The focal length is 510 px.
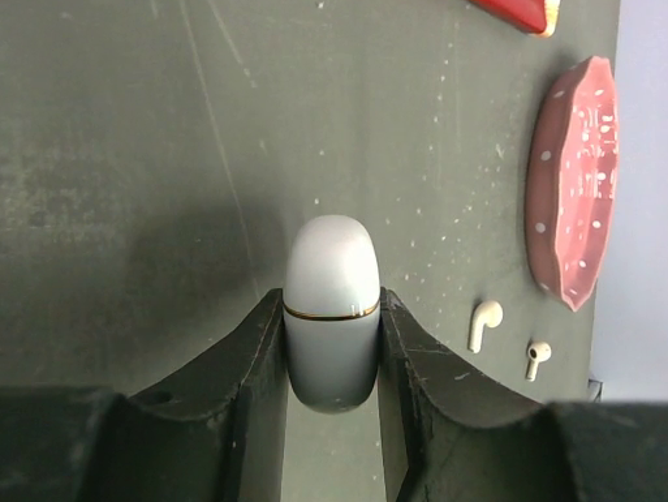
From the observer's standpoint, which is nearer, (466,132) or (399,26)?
(399,26)

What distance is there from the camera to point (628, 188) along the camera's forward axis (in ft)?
1.955

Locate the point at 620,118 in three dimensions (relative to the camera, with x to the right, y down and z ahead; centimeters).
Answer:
(33.4, -15.5, 58.8)

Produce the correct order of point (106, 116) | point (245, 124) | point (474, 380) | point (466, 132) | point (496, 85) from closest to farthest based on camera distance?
point (474, 380) → point (106, 116) → point (245, 124) → point (466, 132) → point (496, 85)

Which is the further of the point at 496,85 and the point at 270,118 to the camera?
the point at 496,85

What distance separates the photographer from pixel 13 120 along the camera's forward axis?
98mm

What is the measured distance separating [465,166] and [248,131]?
152 millimetres

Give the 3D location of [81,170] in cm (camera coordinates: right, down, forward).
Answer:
(-5.5, -1.8, 11.0)

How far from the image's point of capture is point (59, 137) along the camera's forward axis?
0.105 meters

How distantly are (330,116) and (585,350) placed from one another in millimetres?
514

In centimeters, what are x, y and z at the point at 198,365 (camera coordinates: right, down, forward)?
(-2.4, 2.0, 9.1)

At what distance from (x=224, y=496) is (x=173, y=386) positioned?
0.024 m

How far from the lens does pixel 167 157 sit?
12.6 cm

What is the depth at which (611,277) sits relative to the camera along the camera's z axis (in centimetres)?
62.8

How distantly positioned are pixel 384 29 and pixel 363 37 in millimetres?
15

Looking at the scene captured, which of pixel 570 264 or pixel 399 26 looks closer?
pixel 399 26

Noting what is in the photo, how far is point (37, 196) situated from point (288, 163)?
0.076 metres

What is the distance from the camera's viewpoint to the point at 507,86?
0.981 feet

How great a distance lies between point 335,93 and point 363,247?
2.99 inches

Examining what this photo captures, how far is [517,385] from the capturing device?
38.5 cm

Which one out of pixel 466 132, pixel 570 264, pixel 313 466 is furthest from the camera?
pixel 570 264

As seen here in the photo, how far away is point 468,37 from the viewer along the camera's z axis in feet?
0.824

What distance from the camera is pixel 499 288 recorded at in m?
0.330
